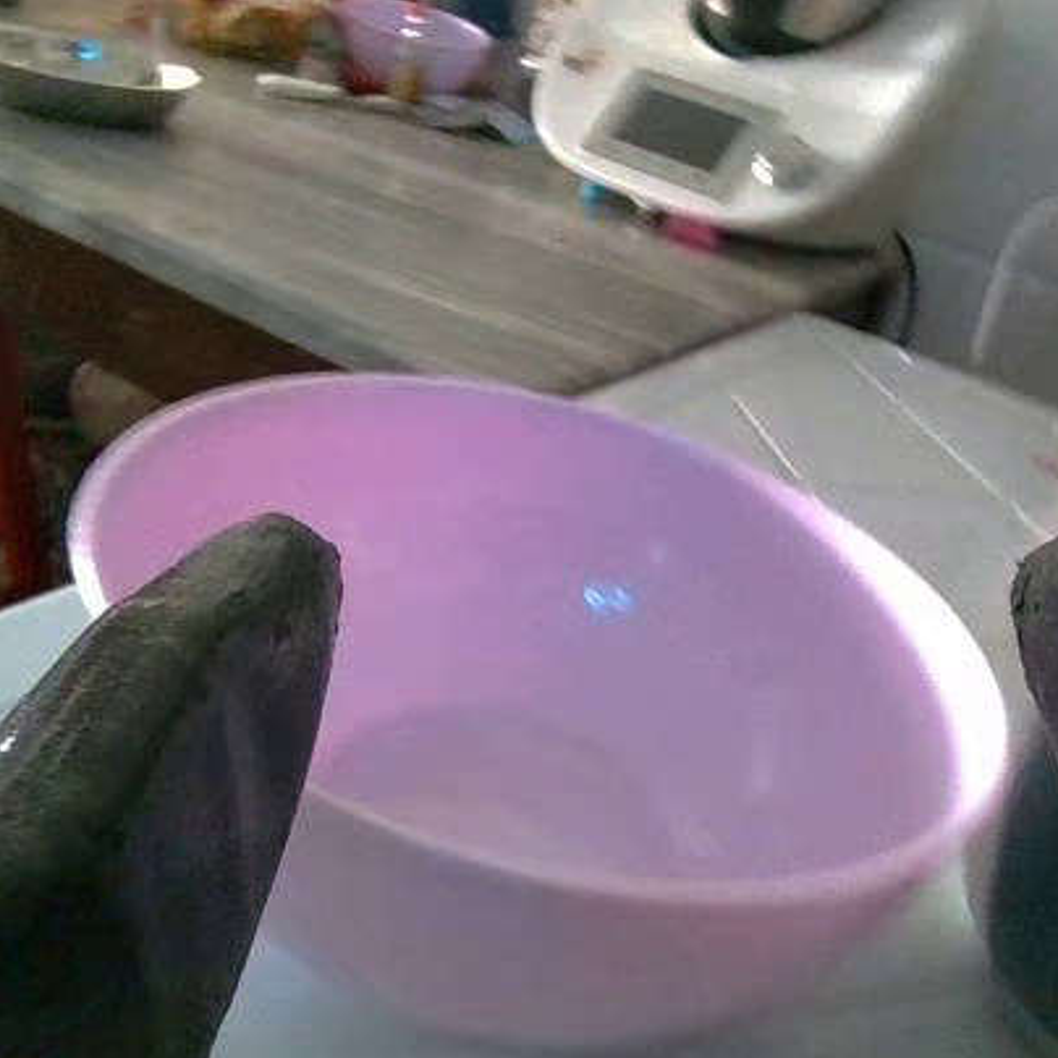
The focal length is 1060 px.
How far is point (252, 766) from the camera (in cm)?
7.8
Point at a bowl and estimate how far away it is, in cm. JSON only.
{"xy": [386, 30], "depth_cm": 93.8}
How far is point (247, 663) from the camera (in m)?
0.076
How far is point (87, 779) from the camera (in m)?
0.061
